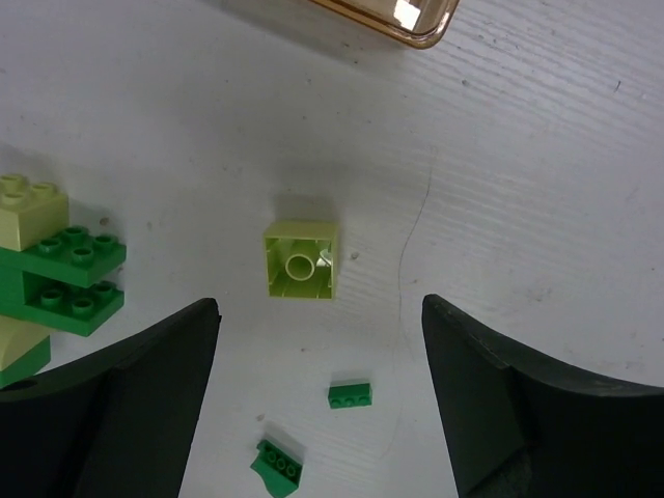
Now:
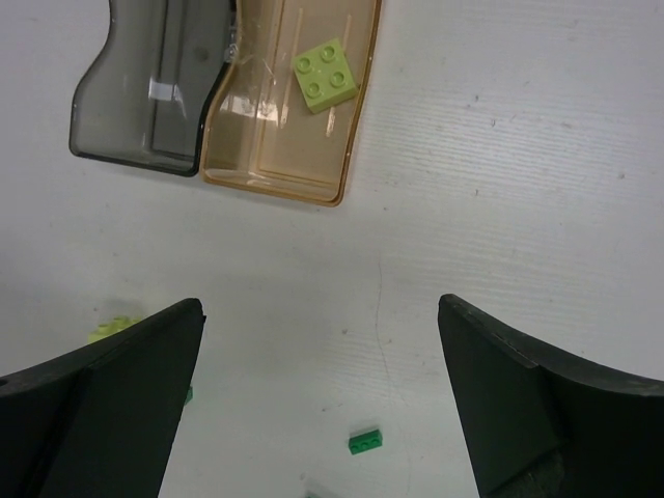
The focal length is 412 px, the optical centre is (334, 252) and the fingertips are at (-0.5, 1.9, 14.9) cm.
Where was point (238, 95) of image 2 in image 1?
out of view
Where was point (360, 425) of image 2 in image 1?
[347, 375]
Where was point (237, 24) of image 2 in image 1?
out of view
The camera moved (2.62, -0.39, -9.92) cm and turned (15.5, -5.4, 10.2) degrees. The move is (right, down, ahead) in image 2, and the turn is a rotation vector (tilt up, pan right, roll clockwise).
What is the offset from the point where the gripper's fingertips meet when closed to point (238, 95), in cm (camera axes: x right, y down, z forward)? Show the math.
In image 1: out of view, so can't triangulate
Depth by eye ≈ 25.3 cm
Right of the camera = (x - centre x) · depth / focal length = (238 - 334) · 25.3 / 412 = -5.9 cm
Down from the camera = (y - centre y) · depth / focal length = (95 - 252) · 25.3 / 412 = -9.6 cm
From the fingertips = (right, down, depth) - fingertips = (-5.9, -9.6, 25.3) - (-0.5, 1.9, 14.9) = (-5.4, -11.5, 10.4) cm
Would the fingertips close on that exact spot? no
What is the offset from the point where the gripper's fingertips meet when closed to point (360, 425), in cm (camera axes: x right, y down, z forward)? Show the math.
In image 1: (347, 375)
Lens distortion: small
Corrected for the turn = (347, 375) rotated by (-15.5, 5.4, -10.2) degrees = (426, 503)
Parallax in y = 503 - 425 = 78 px
Pixels from centre = 503 - 252 = 251 px
Depth = (focal length · move down - pixels from centre · move ahead) / parallax = (412 · (-0.39) - 251 · (-9.92)) / 78 = (-160.68 - (-2489.92)) / 78 = 2329.24 / 78 = 29.9 cm
Right of the camera = (x - centre x) · depth / focal length = (360 - 334) · 29.9 / 412 = 1.9 cm
Down from the camera = (y - centre y) · depth / focal length = (425 - 252) · 29.9 / 412 = 12.6 cm
From the fingertips = (right, down, depth) - fingertips = (1.9, 12.6, 29.9) - (-0.5, 1.9, 14.9) = (2.4, 10.7, 15.0) cm
Would the fingertips close on that exact spot? no
